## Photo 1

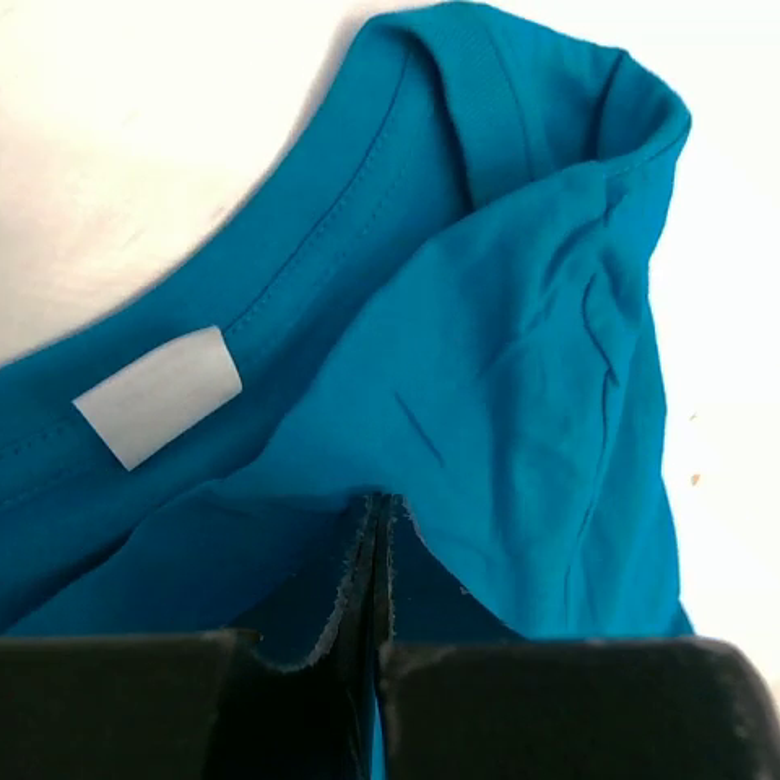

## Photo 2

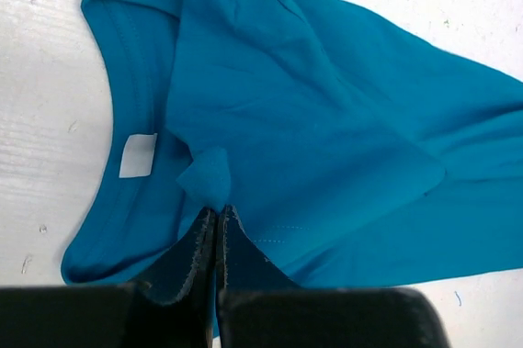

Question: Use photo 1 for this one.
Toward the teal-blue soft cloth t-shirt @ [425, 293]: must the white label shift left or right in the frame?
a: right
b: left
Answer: a

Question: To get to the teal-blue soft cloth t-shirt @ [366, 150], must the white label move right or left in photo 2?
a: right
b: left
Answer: a

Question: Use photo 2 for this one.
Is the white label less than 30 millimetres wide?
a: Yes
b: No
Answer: a

